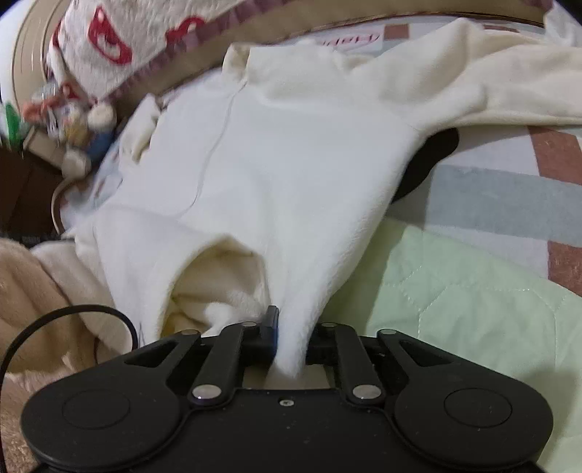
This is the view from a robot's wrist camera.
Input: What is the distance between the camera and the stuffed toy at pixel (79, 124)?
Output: Looks like 73.5 centimeters.
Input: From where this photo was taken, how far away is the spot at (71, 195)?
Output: I'd estimate 74.0 centimeters.
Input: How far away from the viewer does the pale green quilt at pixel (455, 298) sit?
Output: Somewhere near 15.9 centimeters.
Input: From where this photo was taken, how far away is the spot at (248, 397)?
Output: Looks like 5.6 centimeters.
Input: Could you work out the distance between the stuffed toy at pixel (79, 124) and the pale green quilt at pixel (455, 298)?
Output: I get 120.6 centimeters.
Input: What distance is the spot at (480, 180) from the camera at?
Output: About 19.7 centimeters from the camera.
